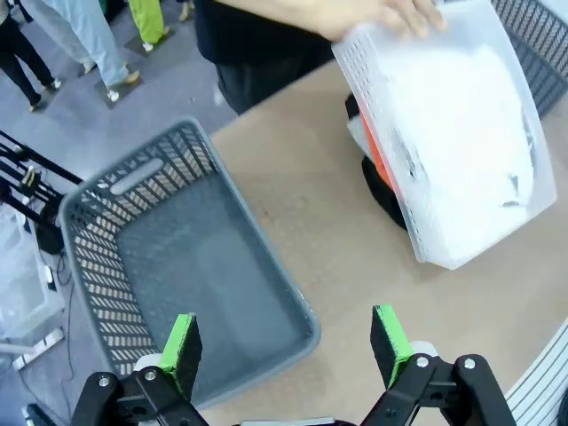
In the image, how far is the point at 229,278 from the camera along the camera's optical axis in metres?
0.429

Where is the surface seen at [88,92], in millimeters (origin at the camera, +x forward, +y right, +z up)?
(1908, -1408, 874)

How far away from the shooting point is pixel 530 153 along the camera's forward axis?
29.2 centimetres

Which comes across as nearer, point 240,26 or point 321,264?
point 321,264

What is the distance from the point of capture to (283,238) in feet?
1.436

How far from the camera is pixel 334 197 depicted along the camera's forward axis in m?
0.448

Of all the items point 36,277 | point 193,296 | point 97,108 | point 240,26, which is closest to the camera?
point 193,296

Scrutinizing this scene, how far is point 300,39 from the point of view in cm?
63.4

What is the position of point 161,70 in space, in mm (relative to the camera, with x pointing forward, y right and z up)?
(1844, -793, 931)

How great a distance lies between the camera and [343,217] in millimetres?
436

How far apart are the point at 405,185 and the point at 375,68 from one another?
0.124m

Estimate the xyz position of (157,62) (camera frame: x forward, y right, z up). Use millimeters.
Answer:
(1880, -843, 1015)

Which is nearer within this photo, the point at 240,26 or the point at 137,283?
the point at 137,283

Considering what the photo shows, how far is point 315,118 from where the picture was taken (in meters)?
0.498

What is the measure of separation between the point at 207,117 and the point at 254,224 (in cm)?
147.1

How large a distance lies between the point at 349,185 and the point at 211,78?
1.577 m

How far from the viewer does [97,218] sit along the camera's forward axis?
0.412m

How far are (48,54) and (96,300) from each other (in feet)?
10.775

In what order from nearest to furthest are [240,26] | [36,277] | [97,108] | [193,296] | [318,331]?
[318,331] → [193,296] → [240,26] → [36,277] → [97,108]

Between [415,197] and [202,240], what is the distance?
29.4cm

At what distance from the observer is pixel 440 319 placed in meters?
0.372

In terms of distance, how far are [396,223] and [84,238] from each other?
42.7 cm

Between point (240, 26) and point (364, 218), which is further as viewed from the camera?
point (240, 26)
